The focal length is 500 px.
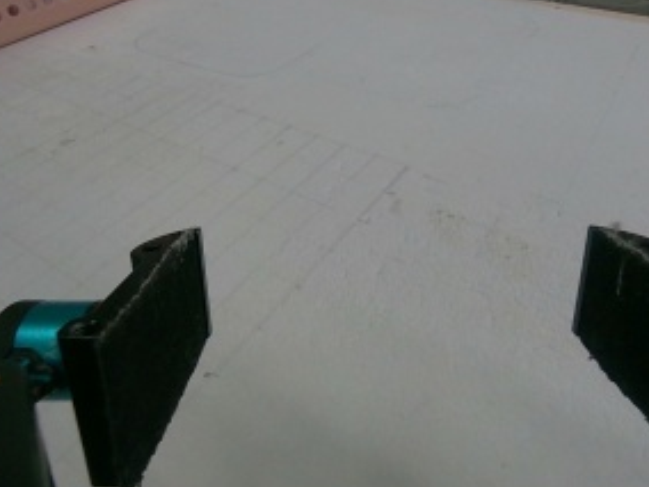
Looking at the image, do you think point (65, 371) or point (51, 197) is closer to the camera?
point (65, 371)

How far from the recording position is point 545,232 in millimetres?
213

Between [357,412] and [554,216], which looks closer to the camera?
[357,412]

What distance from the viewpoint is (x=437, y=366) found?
17.0cm

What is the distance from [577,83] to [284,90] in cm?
18.7

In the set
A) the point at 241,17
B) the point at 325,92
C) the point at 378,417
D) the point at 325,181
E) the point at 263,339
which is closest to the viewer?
the point at 378,417

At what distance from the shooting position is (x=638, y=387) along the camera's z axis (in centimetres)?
8.3

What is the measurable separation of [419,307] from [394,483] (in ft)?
0.22

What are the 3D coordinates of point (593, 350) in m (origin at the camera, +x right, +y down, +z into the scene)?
(0.053, 0.021, 0.096)

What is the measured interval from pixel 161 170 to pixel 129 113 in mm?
75

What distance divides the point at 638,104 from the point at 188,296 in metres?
0.30

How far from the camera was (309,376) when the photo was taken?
171mm

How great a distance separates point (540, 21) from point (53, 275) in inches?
14.99

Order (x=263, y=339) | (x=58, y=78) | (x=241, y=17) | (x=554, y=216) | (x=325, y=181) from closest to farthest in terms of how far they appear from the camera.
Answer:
(x=263, y=339) → (x=554, y=216) → (x=325, y=181) → (x=58, y=78) → (x=241, y=17)

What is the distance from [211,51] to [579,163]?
27.2cm

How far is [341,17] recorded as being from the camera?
41.3 cm

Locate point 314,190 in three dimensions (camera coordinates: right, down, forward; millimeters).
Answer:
(-5, -26, 244)

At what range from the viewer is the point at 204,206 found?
24.1cm

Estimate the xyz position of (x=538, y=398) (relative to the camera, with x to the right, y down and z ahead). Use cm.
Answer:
(7.0, 5.1, 15.9)

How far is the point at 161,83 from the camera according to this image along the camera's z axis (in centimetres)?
34.3

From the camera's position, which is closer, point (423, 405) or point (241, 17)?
point (423, 405)

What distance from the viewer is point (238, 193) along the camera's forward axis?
247 mm

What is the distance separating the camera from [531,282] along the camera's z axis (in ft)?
0.64
